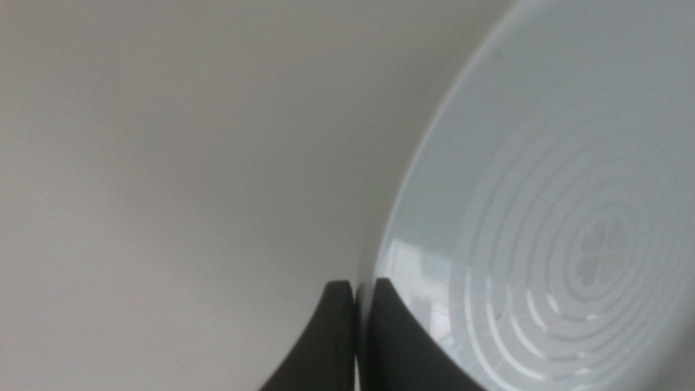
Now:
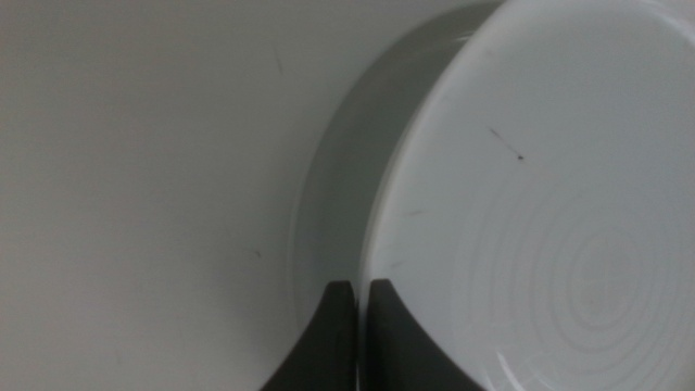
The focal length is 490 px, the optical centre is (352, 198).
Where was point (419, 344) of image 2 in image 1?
on the gripper
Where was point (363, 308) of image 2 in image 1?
on the gripper
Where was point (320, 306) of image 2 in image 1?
on the gripper
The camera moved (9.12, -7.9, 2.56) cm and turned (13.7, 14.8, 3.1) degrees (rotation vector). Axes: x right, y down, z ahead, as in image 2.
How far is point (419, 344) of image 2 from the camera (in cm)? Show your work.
Match in image 1: it moves with the camera, so can't triangulate
Estimated depth ≈ 8.6 cm
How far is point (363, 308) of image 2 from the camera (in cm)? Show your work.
Match in image 1: it moves with the camera, so can't triangulate
Estimated depth ≈ 11.0 cm
